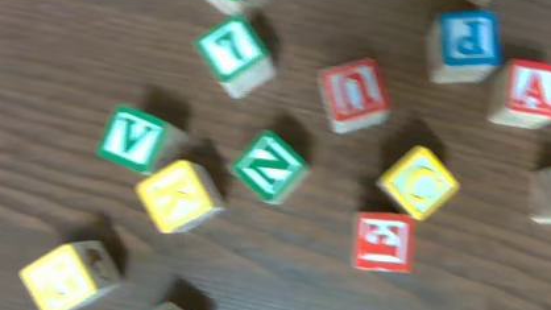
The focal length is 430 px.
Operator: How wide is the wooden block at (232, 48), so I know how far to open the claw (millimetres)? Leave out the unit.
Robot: 30
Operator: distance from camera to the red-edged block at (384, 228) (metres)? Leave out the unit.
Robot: 0.229
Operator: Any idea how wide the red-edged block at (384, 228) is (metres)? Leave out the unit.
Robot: 0.031
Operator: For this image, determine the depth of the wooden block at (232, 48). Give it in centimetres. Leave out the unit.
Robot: 23.1
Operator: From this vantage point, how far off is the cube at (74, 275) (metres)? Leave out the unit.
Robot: 0.225
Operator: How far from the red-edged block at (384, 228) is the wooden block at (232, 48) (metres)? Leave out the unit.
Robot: 0.127
